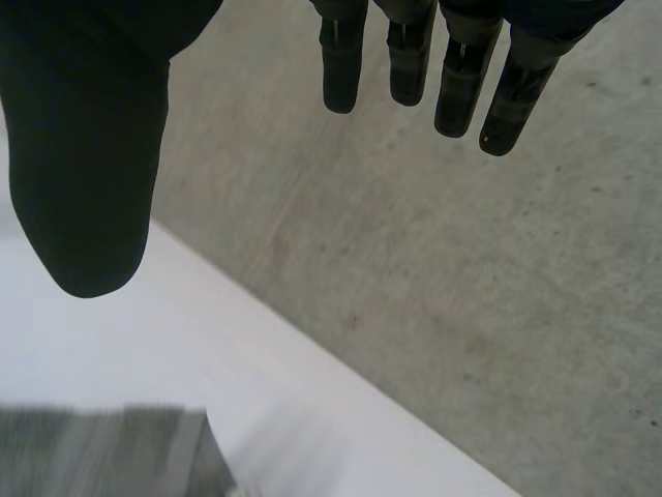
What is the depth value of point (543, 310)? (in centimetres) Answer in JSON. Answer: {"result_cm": 60.7}
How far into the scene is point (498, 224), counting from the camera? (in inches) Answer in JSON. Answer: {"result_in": 24.4}
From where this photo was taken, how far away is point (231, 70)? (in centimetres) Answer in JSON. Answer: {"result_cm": 74.5}
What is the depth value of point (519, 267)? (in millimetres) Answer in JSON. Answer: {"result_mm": 613}
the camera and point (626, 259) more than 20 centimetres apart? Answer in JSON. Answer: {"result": true}
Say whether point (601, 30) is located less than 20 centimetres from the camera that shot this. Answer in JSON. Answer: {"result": false}
